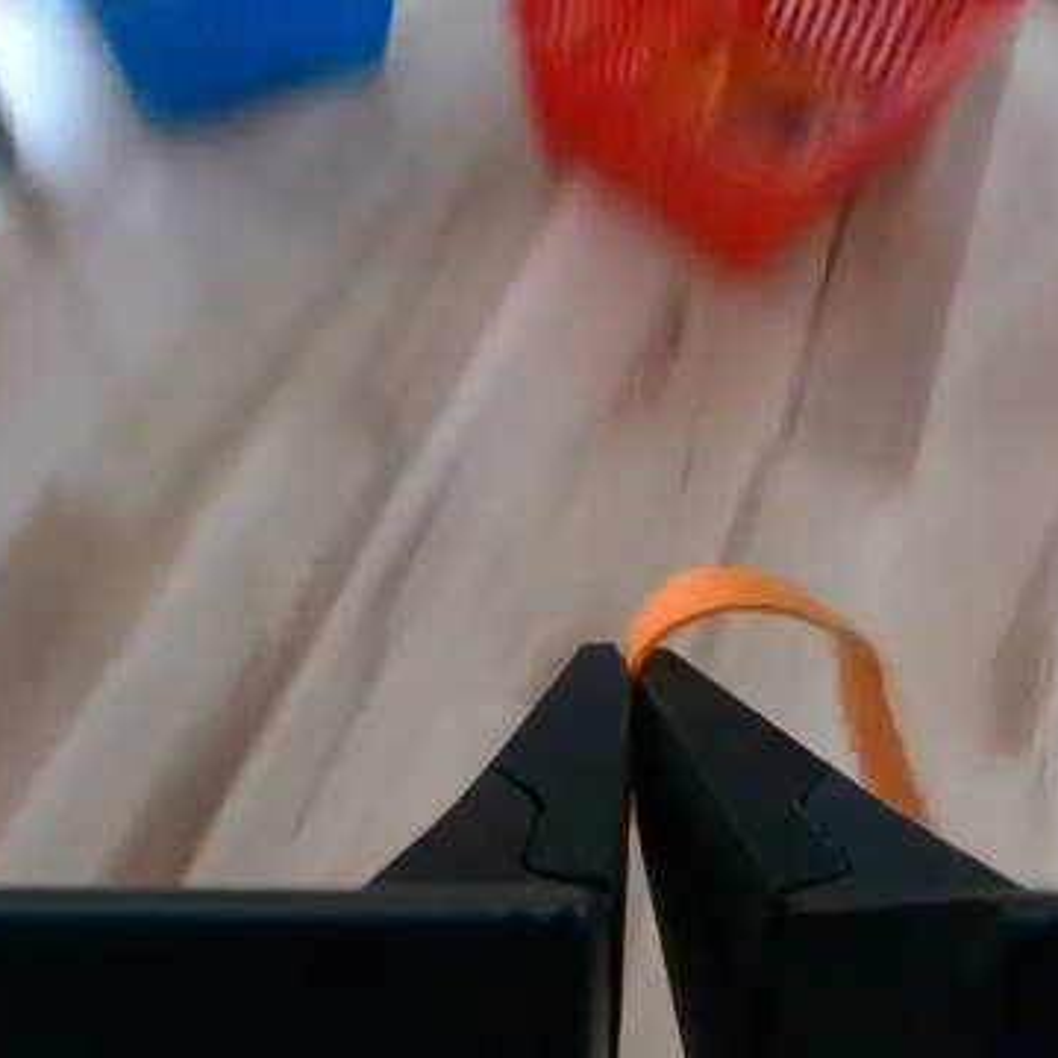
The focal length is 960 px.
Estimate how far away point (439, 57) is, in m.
0.35
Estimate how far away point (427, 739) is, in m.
0.23
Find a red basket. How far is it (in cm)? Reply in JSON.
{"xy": [733, 104], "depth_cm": 33.1}
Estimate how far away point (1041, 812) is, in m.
0.23
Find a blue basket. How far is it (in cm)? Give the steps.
Location: (210, 54)
Edge pixels: (119, 63), (377, 63)
Size in the image = 377 - 119 = 258 px
True size: about 9.0 cm
Depth = focal length * true size / size in the image = 960 * 9.0 / 258 = 33.5 cm
